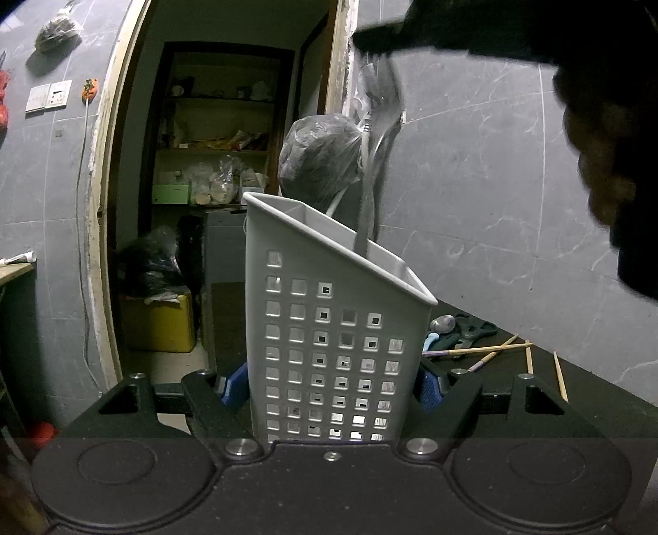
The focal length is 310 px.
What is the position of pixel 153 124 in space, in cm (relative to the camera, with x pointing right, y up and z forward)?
(-116.4, 101.7, 158.2)

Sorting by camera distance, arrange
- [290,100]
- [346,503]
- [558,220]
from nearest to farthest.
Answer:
[346,503] → [558,220] → [290,100]

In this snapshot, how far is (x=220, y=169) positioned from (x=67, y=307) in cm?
148.4

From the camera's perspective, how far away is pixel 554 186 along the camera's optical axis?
1.310 ft

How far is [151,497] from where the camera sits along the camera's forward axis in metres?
0.04

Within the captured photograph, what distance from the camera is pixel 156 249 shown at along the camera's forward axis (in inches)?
62.52

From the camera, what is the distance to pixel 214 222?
1.16 m

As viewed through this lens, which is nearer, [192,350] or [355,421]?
[355,421]

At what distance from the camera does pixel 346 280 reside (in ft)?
0.35

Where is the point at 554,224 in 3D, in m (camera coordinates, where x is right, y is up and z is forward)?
(0.360, 0.094, 0.408)

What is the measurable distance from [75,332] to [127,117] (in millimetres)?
1505

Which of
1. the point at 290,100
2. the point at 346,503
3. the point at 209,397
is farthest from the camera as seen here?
the point at 290,100

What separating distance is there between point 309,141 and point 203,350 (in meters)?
1.39

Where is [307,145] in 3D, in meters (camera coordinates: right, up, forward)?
(-0.060, 0.323, 0.691)

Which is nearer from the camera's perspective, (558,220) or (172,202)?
(558,220)

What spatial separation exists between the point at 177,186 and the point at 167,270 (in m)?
0.57

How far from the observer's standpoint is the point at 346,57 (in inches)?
33.50

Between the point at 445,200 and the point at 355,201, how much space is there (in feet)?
0.98

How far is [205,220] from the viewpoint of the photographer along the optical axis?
118.5 centimetres

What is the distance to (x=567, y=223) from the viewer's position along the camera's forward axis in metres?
0.38

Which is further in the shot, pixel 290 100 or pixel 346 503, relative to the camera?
pixel 290 100

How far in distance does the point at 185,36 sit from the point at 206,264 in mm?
1718

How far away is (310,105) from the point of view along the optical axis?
5.024ft
